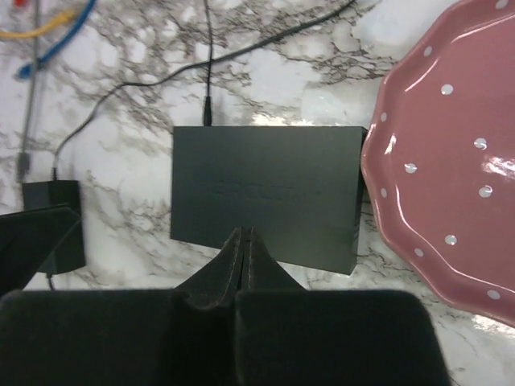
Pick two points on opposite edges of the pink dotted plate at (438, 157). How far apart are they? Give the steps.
Physical size ≈ 16.2 cm
Opposite edges: (438, 18), (438, 295)
Apparent size = 295 - 18 = 277 px
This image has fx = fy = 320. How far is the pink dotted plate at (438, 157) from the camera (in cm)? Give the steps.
Distance = focal length · physical size / apparent size = 320 · 16.2 / 277 = 18.7 cm
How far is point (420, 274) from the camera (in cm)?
19.2
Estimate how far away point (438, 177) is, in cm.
19.7
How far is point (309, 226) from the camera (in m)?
0.221
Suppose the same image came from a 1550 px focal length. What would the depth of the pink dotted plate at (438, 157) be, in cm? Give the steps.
Distance = focal length · physical size / apparent size = 1550 · 16.2 / 277 = 90.6 cm
